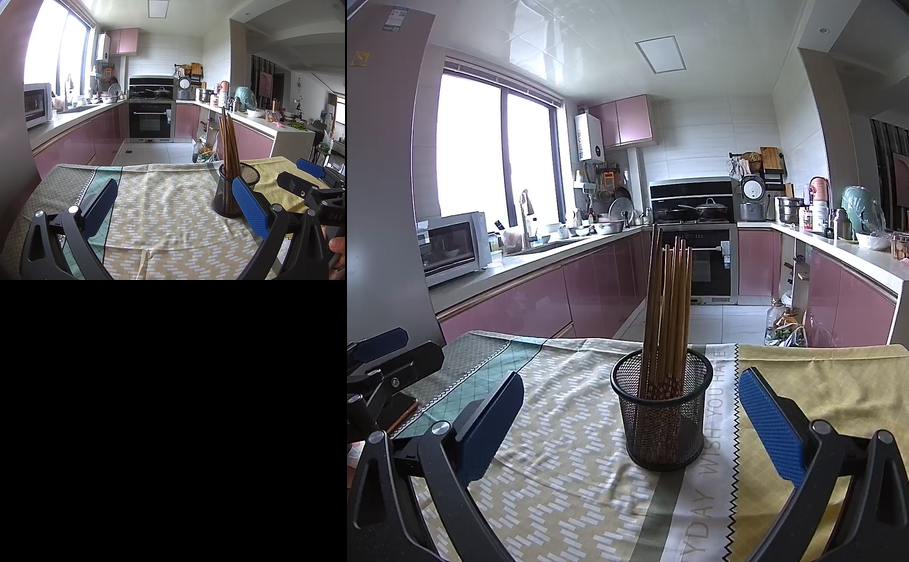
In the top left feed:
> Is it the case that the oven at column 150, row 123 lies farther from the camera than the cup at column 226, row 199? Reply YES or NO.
YES
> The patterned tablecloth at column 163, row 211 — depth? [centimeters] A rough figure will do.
~28 centimeters
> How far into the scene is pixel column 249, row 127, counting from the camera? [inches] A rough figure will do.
~38 inches
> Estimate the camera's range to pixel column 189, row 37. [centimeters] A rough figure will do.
~251 centimeters
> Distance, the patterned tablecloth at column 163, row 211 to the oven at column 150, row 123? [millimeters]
~2305 millimeters
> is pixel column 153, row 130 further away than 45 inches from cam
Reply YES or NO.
YES
